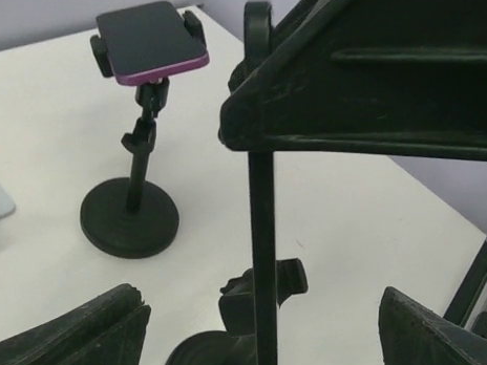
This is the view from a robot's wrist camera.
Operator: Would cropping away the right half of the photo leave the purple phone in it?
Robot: Yes
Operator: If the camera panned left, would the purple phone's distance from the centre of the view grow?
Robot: No
